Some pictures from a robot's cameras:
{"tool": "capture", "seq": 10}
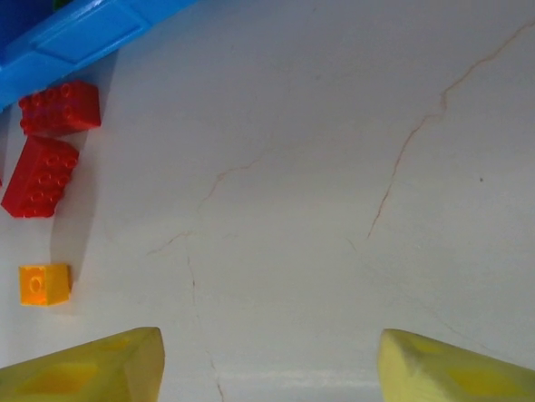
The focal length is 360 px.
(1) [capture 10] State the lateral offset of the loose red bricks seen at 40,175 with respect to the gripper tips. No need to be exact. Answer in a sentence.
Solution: It comes to 7 inches left.
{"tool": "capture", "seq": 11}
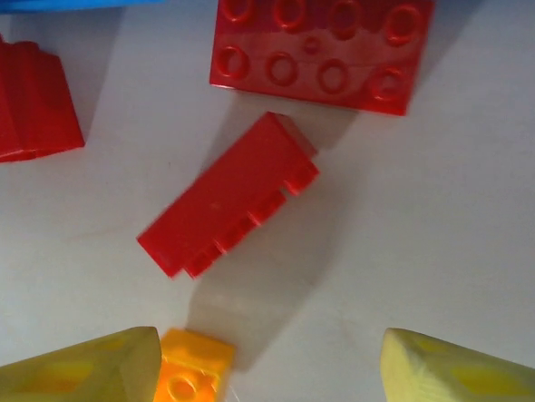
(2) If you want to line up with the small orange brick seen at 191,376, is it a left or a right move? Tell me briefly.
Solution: Confirmed: left.
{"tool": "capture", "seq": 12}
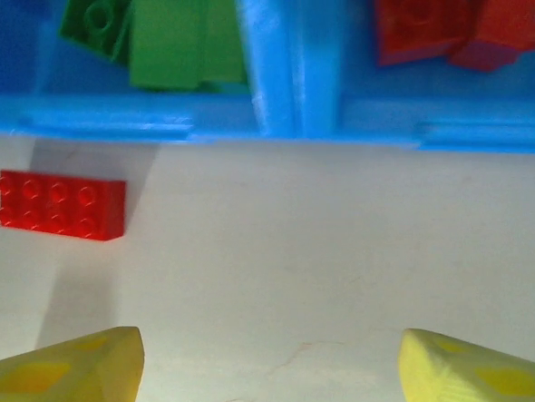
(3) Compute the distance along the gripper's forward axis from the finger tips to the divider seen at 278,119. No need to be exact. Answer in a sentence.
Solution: The divider seen at 278,119 is 2 inches ahead.
